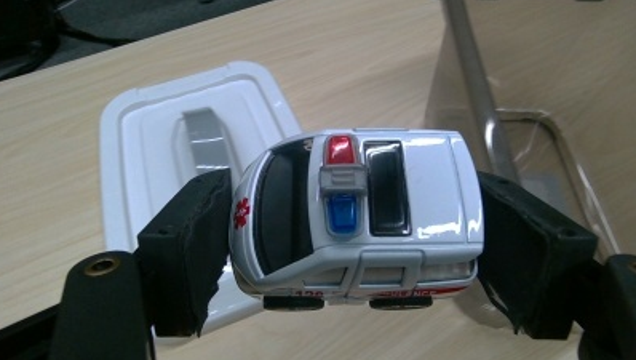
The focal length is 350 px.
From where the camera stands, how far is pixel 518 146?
0.306m

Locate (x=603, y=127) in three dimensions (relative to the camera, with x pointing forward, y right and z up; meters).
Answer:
(0.319, 0.264, 0.049)

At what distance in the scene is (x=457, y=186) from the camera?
0.081 metres

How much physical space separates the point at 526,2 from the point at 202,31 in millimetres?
330

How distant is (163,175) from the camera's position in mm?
282

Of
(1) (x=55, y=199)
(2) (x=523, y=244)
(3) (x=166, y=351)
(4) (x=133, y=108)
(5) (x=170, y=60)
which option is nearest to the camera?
(2) (x=523, y=244)

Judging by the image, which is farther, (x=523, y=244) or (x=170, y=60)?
(x=170, y=60)

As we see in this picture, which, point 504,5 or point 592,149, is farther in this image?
point 592,149

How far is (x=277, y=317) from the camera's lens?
235 mm

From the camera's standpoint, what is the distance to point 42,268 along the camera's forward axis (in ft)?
0.828

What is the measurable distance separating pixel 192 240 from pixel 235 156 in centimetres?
22.9

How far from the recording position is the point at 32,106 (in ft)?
1.113

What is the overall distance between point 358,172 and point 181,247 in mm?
39

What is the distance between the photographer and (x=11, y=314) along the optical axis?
0.773 ft

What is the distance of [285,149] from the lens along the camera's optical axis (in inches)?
3.52

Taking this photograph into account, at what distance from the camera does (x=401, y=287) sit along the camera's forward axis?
0.260 feet

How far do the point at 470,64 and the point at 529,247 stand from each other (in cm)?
13.0

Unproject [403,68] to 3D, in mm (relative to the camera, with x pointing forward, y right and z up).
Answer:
(364, 90, 118)

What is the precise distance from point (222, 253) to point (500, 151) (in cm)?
12.6

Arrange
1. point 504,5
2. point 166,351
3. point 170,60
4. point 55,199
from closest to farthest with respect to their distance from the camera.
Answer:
point 166,351 → point 504,5 → point 55,199 → point 170,60

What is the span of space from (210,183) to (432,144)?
0.057 m

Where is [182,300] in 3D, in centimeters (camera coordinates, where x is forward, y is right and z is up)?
(6.9, -2.7, -2.4)

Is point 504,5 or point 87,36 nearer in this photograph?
point 504,5
